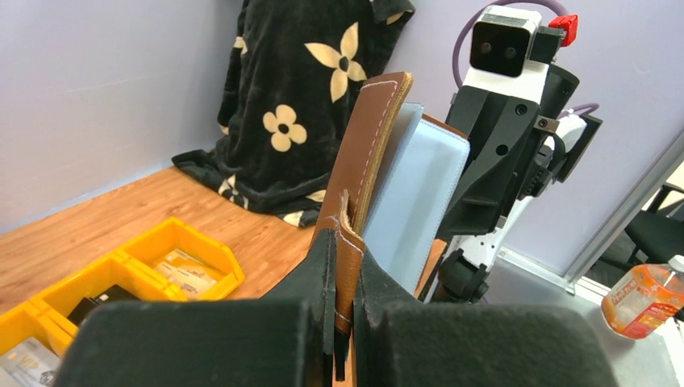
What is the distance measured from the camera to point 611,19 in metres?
0.635

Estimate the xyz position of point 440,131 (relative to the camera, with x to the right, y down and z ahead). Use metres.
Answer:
(0.047, -0.034, 0.177)

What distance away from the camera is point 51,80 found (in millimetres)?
613

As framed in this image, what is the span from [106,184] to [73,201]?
74 millimetres

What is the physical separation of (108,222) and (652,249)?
249.3 centimetres

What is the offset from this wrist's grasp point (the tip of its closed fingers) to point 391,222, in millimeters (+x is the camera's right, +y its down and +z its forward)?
(22, -6, 24)

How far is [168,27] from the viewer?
761 mm

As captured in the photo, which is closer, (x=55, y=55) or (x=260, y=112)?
(x=55, y=55)

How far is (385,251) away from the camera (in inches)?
7.02

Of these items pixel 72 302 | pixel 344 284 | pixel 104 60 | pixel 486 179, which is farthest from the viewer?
pixel 104 60

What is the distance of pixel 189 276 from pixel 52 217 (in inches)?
13.13

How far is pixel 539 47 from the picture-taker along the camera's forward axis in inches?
9.54

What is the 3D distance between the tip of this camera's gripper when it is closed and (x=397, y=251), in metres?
0.041

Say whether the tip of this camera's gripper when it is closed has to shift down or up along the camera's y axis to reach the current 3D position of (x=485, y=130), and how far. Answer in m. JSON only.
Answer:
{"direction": "up", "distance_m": 0.067}

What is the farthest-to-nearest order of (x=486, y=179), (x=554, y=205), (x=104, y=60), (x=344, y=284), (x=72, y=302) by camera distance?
(x=554, y=205)
(x=104, y=60)
(x=72, y=302)
(x=486, y=179)
(x=344, y=284)

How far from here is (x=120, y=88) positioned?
724mm

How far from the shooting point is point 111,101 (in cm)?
72.1

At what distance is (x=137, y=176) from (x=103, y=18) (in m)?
0.356

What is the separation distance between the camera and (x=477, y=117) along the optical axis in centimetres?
24.7

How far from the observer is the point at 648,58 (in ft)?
2.076

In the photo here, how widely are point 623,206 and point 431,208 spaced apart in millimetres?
786

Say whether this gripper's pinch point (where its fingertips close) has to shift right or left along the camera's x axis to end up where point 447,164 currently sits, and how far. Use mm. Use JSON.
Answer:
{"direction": "right", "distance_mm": 52}

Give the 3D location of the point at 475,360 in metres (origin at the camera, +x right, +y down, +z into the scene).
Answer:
(0.011, 0.015, 0.031)

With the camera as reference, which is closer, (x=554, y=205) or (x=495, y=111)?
(x=495, y=111)

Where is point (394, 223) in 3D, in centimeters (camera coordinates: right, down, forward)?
(2.3, 1.3, 17.4)

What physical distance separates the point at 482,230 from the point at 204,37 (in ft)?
2.819

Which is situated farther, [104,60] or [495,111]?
[104,60]
